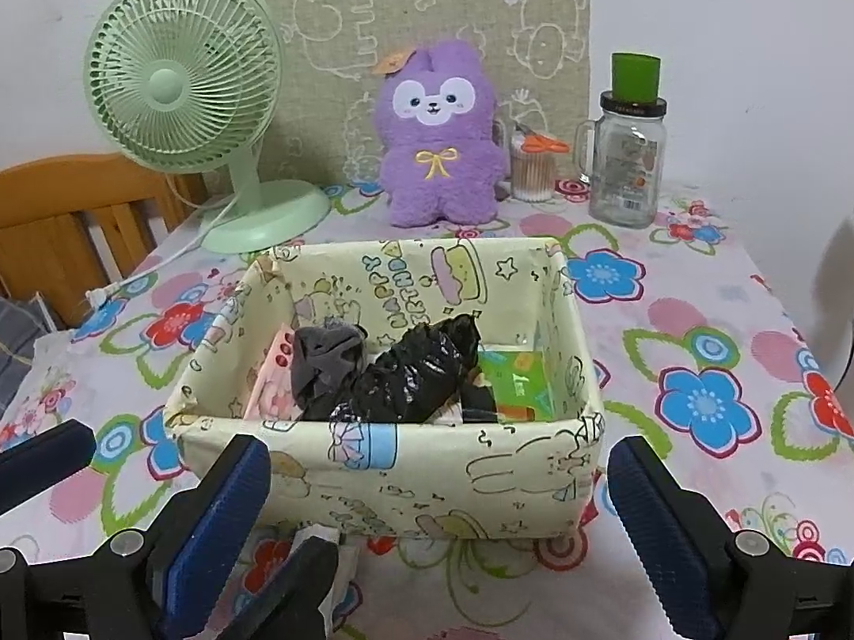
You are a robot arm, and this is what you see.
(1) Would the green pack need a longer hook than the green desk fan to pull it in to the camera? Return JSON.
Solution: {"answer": "no"}
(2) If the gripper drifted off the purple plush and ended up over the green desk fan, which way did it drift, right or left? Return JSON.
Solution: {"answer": "left"}
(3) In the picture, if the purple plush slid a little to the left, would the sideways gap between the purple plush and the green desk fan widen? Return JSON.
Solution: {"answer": "no"}
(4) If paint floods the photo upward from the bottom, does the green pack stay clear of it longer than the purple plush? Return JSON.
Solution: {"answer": "no"}
